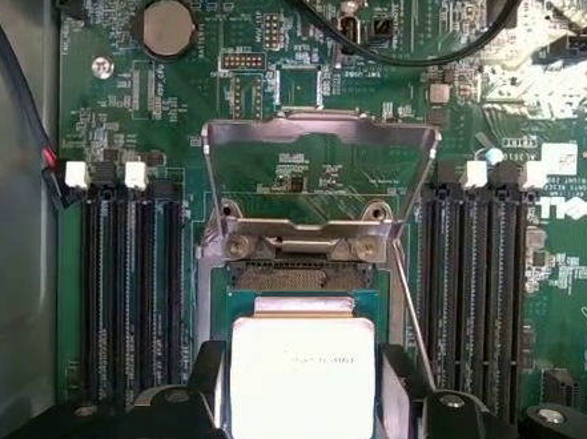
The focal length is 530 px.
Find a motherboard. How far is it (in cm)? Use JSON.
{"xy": [545, 240], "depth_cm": 19.3}
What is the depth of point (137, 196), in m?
0.184
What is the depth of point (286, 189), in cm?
19.5
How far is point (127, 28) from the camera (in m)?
0.194
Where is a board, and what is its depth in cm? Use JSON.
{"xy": [530, 104], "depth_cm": 19.2}
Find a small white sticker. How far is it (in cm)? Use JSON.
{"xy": [559, 157], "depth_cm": 19.2}
